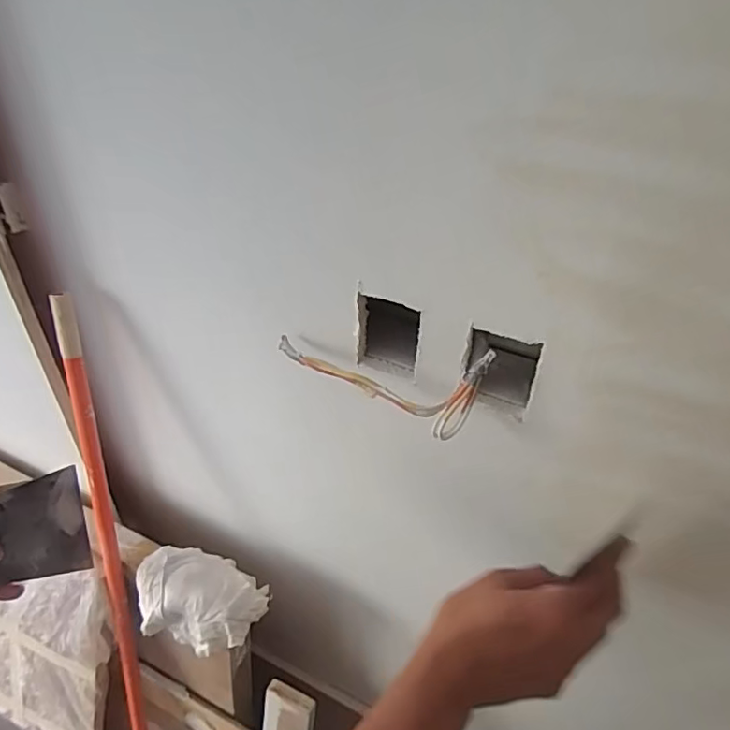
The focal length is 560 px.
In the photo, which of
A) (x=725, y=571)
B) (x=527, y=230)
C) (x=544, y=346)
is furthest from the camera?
(x=725, y=571)

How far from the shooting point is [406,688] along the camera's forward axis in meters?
0.384

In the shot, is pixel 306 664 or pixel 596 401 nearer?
pixel 596 401

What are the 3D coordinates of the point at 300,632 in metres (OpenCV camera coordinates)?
(-0.123, 0.512, 1.063)

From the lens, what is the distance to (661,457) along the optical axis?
0.426 meters

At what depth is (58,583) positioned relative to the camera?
2.494 feet

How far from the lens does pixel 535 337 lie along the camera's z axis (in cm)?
41.6

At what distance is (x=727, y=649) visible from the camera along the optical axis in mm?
511

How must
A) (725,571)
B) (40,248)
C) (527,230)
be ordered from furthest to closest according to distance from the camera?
(40,248) > (725,571) > (527,230)

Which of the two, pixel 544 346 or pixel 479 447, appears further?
pixel 479 447

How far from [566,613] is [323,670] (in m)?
0.766

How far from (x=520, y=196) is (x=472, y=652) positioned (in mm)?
310

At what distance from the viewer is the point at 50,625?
796mm

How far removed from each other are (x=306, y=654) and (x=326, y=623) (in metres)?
0.065

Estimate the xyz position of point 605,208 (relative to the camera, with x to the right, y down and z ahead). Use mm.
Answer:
(151, -98, 349)

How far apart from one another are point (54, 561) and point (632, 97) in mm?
533

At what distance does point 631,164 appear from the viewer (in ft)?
1.075

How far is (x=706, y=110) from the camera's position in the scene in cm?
29.5

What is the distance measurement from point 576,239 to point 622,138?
6.7cm

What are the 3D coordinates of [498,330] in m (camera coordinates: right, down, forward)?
(0.103, -0.026, 0.427)

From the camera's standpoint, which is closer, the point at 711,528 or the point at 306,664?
the point at 711,528

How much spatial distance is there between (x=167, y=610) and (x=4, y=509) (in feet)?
1.166

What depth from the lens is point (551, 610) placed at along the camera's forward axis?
15.00 inches
